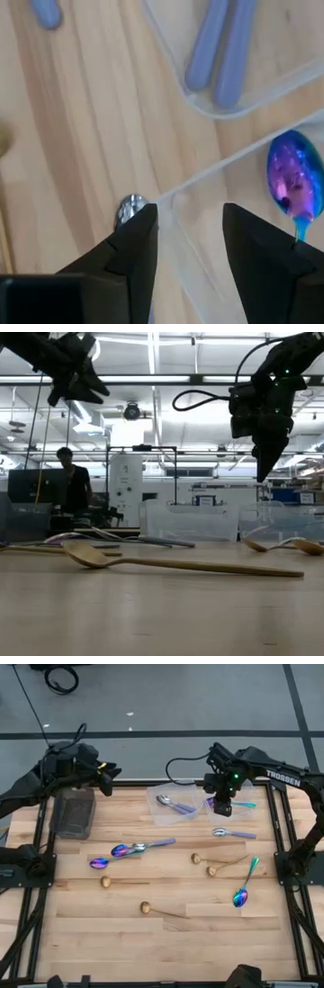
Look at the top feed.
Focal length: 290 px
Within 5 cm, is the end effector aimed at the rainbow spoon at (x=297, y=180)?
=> no
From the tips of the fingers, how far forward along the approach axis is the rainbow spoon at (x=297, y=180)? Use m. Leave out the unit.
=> 0.093
